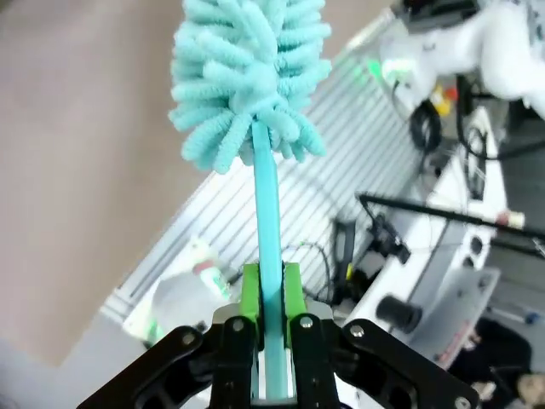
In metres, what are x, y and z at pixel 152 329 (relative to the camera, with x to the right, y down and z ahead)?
(-0.248, 0.242, 0.561)

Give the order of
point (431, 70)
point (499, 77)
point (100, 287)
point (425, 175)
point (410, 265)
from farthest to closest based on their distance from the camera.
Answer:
point (425, 175)
point (410, 265)
point (431, 70)
point (499, 77)
point (100, 287)

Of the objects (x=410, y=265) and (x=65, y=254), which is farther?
(x=410, y=265)

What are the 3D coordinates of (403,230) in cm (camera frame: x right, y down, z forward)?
(34.8, 5.6, 78.4)

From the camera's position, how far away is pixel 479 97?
220.8 centimetres

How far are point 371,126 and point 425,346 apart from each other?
66.0 centimetres

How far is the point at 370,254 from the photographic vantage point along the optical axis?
82.8 cm

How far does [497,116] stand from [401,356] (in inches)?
140.26

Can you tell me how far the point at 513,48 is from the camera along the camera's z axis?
422 mm

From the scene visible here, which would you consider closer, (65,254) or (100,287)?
(65,254)

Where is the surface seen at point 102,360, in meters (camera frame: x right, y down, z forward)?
(-0.599, 0.527, 0.871)

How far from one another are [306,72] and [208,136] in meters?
0.056

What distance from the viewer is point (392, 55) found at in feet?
2.243

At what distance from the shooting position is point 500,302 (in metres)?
1.901

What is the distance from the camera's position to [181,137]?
1.321 ft

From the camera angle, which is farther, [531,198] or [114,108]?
[531,198]

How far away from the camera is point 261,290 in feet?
0.424

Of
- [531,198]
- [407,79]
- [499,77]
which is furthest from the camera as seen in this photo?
[531,198]

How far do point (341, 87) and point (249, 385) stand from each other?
0.722 metres

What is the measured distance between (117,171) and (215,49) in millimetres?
320

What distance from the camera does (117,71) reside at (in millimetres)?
337

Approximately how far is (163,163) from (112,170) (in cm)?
7.0

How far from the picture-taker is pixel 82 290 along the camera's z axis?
0.366m
